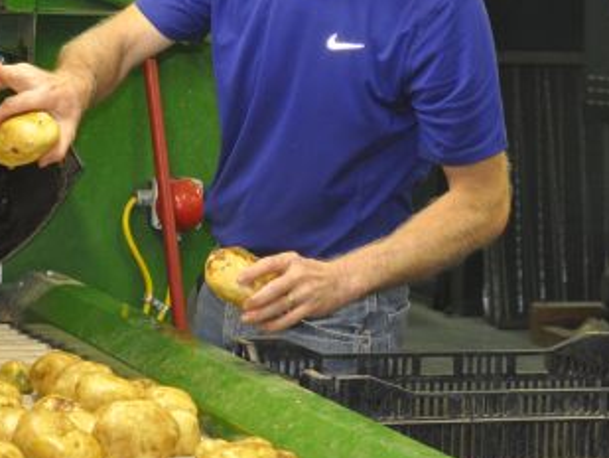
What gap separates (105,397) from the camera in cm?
258

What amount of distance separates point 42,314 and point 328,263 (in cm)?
63

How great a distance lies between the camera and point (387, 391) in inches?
102

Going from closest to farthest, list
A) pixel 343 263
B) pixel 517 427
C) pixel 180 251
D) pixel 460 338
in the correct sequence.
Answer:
pixel 517 427
pixel 343 263
pixel 180 251
pixel 460 338

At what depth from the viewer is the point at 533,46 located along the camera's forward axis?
8.77m

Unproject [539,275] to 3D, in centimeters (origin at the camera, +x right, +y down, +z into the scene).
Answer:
(98, 19, 864)

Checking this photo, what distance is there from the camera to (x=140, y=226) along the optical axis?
365cm

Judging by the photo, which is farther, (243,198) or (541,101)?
(541,101)

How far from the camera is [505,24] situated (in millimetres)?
8784

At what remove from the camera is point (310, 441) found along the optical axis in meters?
2.37

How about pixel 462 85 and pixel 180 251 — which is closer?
pixel 462 85

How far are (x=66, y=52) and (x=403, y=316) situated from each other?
694 millimetres

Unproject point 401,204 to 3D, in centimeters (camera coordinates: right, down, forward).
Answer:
(15, -4, 331)

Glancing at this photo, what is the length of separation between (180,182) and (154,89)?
6.9 inches

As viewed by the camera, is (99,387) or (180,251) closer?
(99,387)

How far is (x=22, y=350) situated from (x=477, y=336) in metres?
5.21

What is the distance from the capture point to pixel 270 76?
3.23m

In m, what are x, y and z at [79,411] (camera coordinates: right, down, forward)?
(-0.28, 0.22, 2.52)

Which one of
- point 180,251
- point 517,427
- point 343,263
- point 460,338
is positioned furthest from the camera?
point 460,338

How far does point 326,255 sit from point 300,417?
0.87m

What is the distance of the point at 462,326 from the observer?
335 inches

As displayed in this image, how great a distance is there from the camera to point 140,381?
9.11 feet

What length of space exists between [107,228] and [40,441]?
1300 millimetres
